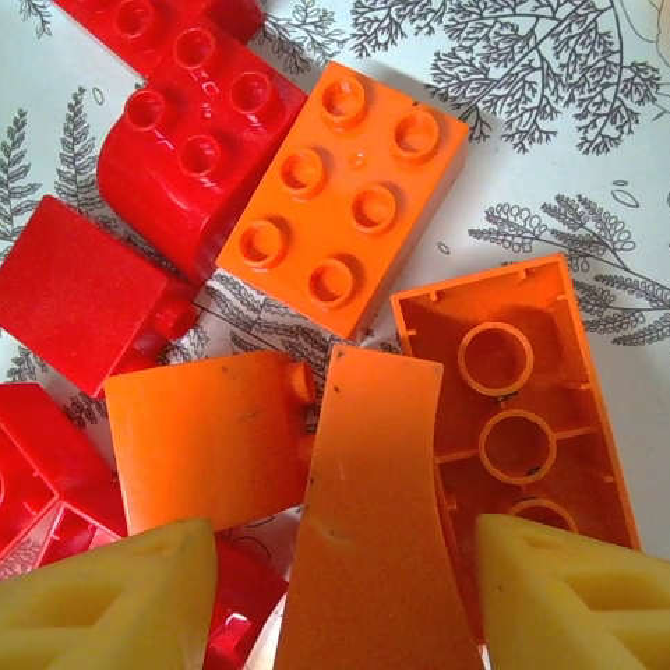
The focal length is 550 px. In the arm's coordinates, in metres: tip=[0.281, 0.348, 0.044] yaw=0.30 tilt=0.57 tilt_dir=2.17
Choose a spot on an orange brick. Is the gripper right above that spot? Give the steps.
Orange brick: at (369, 517)
Spot straight below the gripper: (344, 542)
Gap right in the image: about 0.005 m
Gap up in the image: about 0.005 m
Image right, in the arm's axes = (cos(yaw), sin(yaw)) = (cos(0.30), sin(0.30)) = (0.955, 0.296)
Image up, in the arm's axes = (-sin(yaw), cos(yaw)) = (-0.296, 0.955)
Move = gap right * image right + gap up * image up = 0.005 * (0.955, 0.296) + 0.005 * (-0.296, 0.955) = (0.003, 0.006) m
New position = tip + move = (0.281, 0.348) + (0.003, 0.006) = (0.284, 0.354) m
Length of the move = sqrt(0.003^2 + 0.006^2) = 0.007 m
Lined up (within 0.02 m)? 0.007 < 0.02, so yes
